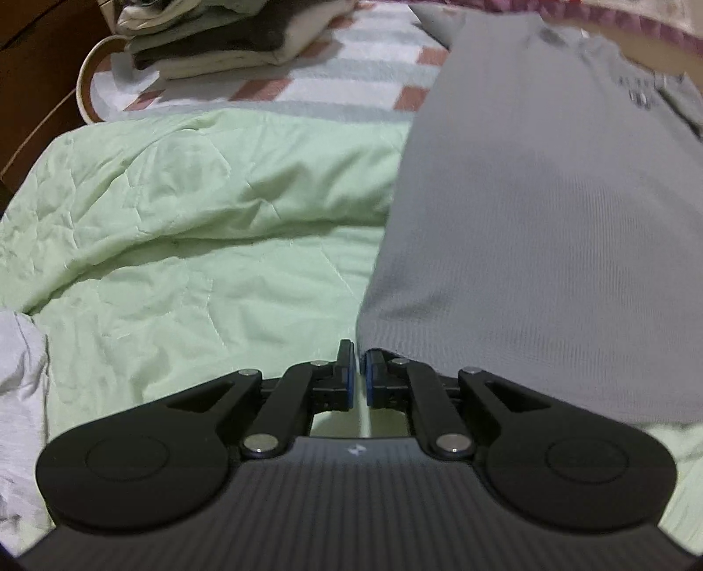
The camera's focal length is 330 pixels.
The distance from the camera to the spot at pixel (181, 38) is 31.8 centimeters.
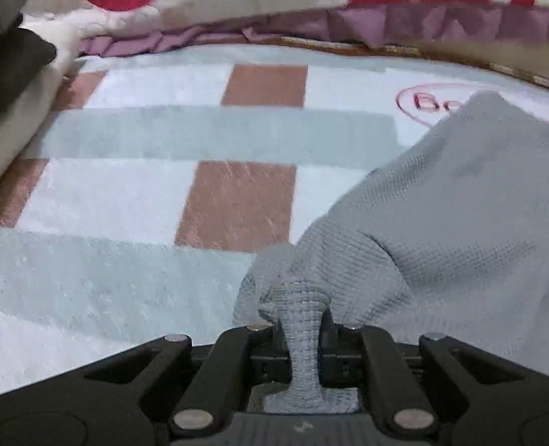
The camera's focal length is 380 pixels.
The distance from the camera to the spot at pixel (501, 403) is 5.8 centimeters.
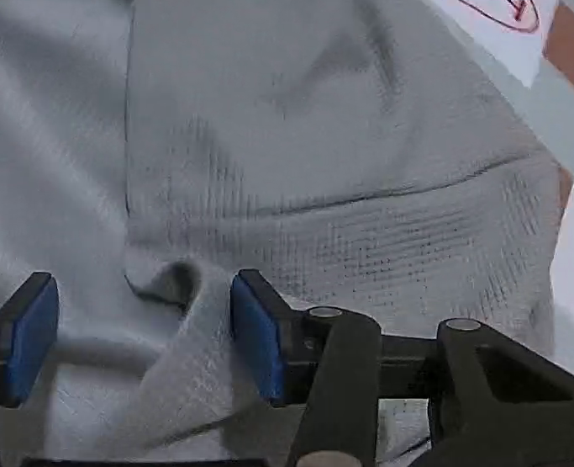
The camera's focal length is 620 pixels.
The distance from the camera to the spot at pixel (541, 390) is 8.4 centimeters.
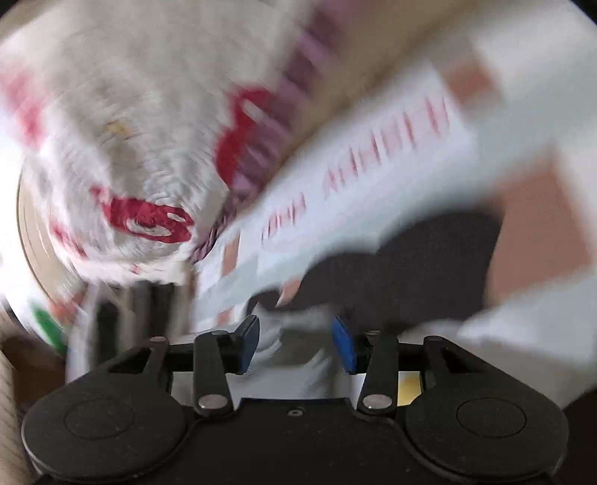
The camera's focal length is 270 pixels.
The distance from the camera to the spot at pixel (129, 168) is 41.4 centimeters.
